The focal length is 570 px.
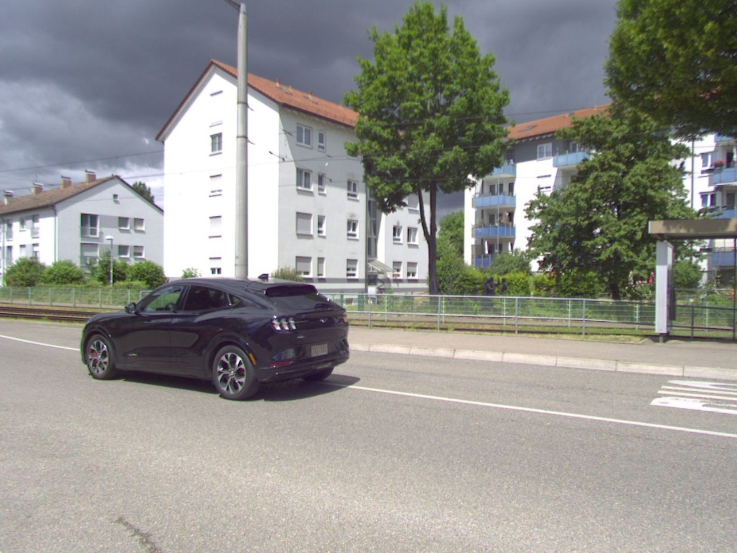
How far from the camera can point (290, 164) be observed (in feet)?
116

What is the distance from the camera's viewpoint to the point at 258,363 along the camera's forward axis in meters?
7.17

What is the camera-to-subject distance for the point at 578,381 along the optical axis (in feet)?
28.4

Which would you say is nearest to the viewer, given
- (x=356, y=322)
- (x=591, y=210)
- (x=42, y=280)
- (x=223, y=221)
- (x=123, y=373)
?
(x=356, y=322)

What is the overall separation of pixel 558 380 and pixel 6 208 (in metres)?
75.9

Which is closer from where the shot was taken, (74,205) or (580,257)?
(580,257)

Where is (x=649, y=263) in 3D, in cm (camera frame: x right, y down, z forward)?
(1156, -51, 2348)

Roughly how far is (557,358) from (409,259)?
1380 inches

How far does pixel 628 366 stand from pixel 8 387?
9.66 meters

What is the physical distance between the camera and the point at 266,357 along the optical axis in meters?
7.04

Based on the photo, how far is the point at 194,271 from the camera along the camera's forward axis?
37.4 m

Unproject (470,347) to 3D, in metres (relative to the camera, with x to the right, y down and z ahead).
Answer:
(2.07, 1.40, 11.57)

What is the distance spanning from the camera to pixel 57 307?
3440 centimetres

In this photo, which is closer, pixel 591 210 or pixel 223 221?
pixel 591 210

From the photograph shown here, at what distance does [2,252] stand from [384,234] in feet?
145

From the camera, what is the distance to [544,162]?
4953 cm

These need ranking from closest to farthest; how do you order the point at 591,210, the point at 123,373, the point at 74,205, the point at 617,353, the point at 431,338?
the point at 123,373 < the point at 617,353 < the point at 431,338 < the point at 591,210 < the point at 74,205

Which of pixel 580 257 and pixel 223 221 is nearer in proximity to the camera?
pixel 580 257

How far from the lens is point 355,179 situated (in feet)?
132

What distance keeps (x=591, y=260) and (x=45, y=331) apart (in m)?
21.5

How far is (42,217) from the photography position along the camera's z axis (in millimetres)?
54681

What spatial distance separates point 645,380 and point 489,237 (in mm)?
43374

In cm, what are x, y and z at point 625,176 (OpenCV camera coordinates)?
(1161, -440, 2582)
